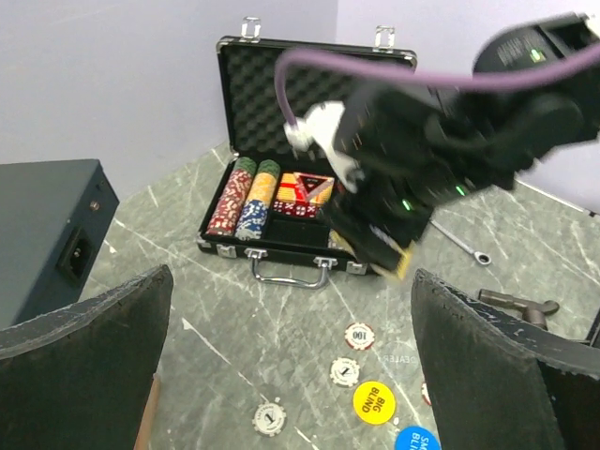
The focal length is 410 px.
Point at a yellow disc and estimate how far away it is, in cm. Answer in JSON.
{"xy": [373, 397], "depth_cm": 48.7}
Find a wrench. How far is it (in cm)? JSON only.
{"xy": [481, 257], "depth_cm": 63.5}
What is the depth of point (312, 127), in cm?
36.8
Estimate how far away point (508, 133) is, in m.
0.243
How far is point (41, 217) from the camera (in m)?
0.249
